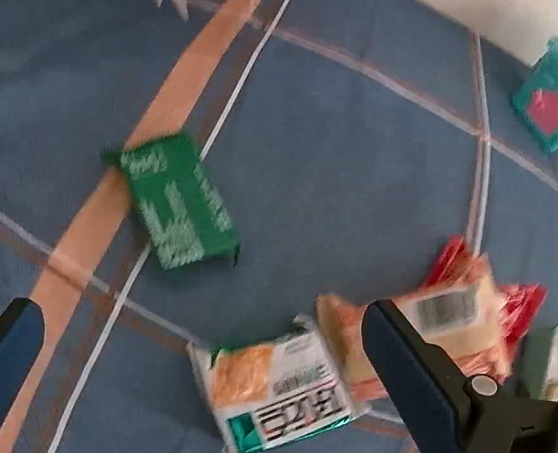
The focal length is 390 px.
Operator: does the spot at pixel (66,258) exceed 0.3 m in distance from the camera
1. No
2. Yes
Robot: 1.
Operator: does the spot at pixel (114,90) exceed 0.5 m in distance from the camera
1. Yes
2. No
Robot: 2.
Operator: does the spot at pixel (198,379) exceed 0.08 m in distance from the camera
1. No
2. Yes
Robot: 2.
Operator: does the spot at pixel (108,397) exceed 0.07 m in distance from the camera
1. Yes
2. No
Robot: 1.
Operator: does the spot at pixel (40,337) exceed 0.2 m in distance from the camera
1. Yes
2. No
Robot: 2.
